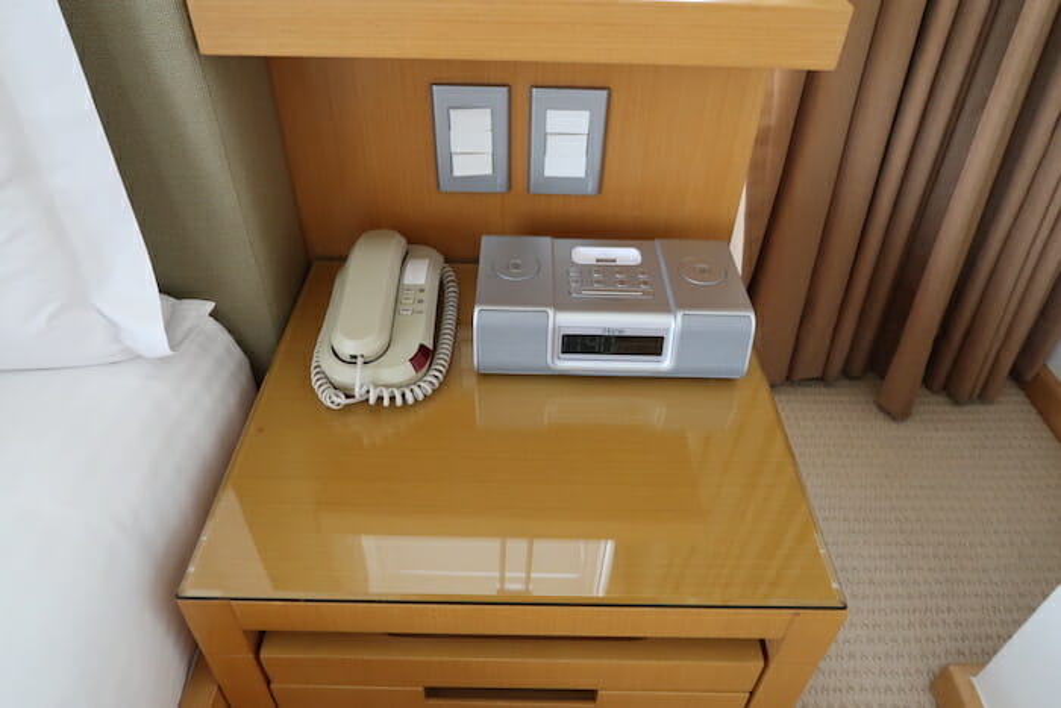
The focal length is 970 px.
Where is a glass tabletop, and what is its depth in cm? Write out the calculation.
Position in the image: (511, 490)
Endpoints: (225, 481), (807, 504)
Size in the image = √((807 - 225)² + (504 - 481)²) = 582 px
True size ≈ 49.0 cm
Depth = focal length · true size / size in the image = 970 · 49.0 / 582 = 81.7 cm
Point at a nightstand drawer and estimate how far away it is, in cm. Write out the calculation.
Position in the image: (511, 664)
Endpoints: (261, 660), (761, 669)
Size in the image = √((761 - 261)² + (669 - 660)²) = 500 px
True size ≈ 42.5 cm
Depth = focal length · true size / size in the image = 970 · 42.5 / 500 = 82.5 cm
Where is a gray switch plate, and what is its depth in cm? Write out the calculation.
Position in the image: (497, 129)
Endpoints: (466, 87), (476, 191)
Size in the image = √((476 - 466)² + (191 - 87)²) = 104 px
True size ≈ 10.4 cm
Depth = focal length · true size / size in the image = 970 · 10.4 / 104 = 97.0 cm
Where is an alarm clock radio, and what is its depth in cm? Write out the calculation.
Position in the image: (610, 310)
Endpoints: (476, 300), (752, 316)
Size in the image = √((752 - 476)² + (316 - 300)²) = 276 px
True size ≈ 25.8 cm
Depth = focal length · true size / size in the image = 970 · 25.8 / 276 = 90.7 cm
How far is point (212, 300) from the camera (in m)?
0.94
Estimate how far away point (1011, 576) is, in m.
1.31
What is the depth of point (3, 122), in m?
0.74
